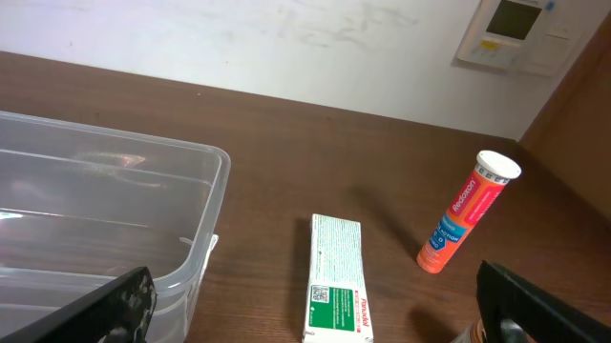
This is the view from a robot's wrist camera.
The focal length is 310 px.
Hit the box near (111, 191) sideways toward the farthest side edge of the frame. Which way is that, right or left?
Answer:
right
What sign is the white cap near (499, 165)'s horizontal offset from centre if leftward counts as positive, negative or positive?
Answer:
negative
